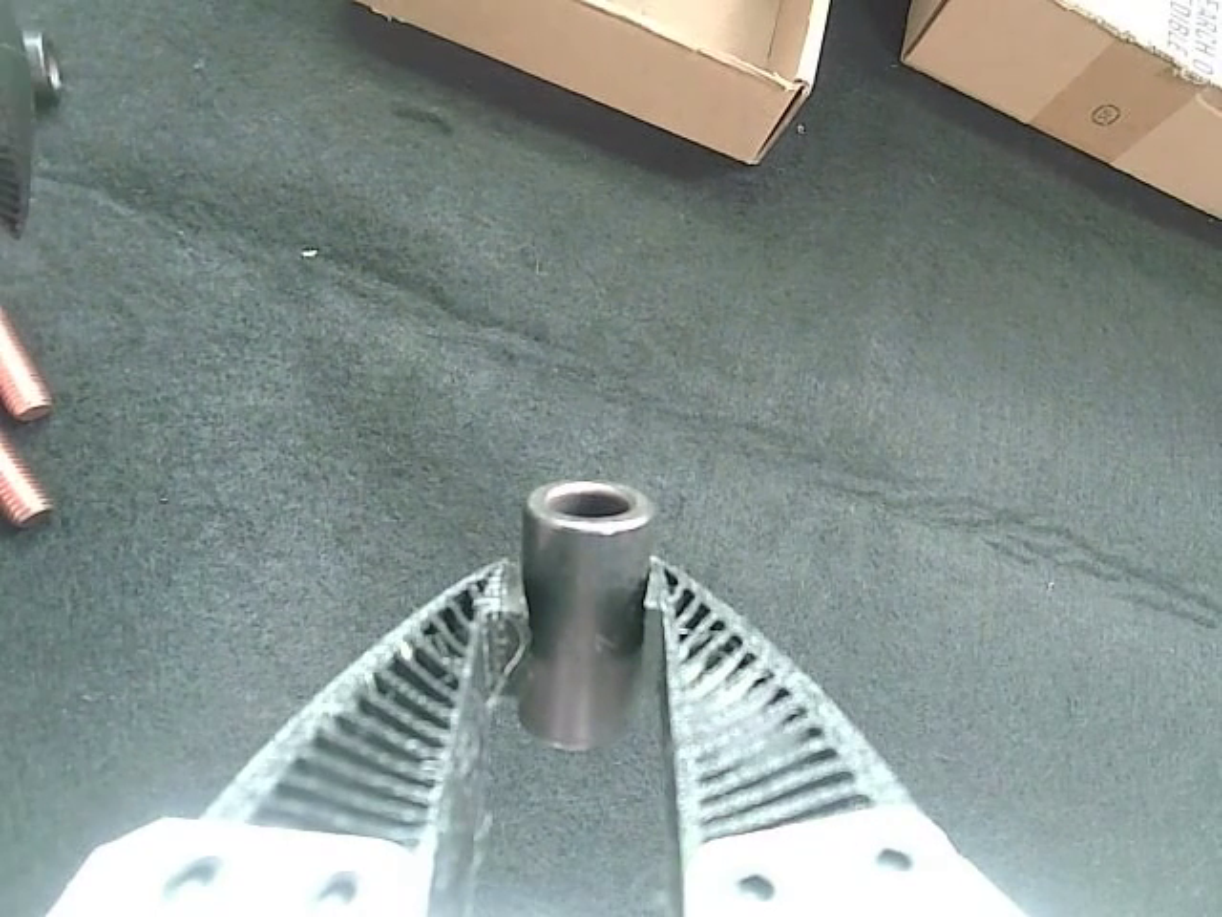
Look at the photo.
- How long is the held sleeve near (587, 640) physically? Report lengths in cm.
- It's 4.0 centimeters long.
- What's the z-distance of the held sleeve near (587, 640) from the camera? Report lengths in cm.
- The depth is 12.1 centimeters.
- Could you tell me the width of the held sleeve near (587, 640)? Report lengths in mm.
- Just about 16 millimeters.
